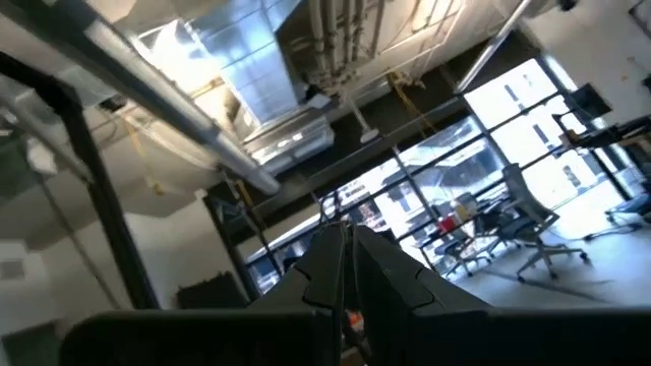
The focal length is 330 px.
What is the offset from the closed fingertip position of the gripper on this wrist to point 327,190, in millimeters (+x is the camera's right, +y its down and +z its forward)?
(6, 82, 4313)

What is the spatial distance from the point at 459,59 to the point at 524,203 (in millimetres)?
2127

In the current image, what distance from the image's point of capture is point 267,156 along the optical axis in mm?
3649

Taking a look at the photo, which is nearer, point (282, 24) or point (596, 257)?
point (282, 24)

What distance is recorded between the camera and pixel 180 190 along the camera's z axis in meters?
3.678

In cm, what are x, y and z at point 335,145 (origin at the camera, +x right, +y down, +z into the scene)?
(12.6, -50.0, 446.7)

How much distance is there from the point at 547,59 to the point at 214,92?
4.011 m

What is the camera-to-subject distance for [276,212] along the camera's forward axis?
14.382 feet

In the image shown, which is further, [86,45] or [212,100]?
[212,100]

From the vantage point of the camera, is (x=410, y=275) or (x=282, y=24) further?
(x=282, y=24)

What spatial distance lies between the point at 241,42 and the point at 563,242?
398.8cm

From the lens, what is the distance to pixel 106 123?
2.573 meters

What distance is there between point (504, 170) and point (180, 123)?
3.418 m

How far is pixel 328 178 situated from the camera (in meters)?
4.439

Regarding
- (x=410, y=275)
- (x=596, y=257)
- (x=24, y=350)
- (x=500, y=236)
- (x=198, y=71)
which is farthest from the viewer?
(x=500, y=236)

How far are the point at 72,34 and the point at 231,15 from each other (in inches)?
43.21

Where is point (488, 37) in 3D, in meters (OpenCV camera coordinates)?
(2.083, -1.867, 4.197)

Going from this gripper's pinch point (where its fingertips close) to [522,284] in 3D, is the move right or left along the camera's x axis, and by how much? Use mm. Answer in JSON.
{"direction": "right", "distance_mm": 2026}

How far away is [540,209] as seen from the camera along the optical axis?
11.651ft

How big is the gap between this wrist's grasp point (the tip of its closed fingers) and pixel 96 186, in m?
0.682

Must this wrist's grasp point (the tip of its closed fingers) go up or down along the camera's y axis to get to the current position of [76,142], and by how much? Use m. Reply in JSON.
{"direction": "up", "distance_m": 0.098}

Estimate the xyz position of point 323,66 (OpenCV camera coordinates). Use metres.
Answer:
(-0.017, -1.096, 3.114)

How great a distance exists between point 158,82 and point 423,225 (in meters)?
3.669

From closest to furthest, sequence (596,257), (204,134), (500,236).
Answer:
(204,134) → (596,257) → (500,236)

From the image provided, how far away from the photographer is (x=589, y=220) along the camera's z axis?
3.939 metres

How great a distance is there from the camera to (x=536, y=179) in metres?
4.212

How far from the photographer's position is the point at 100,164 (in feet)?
2.135
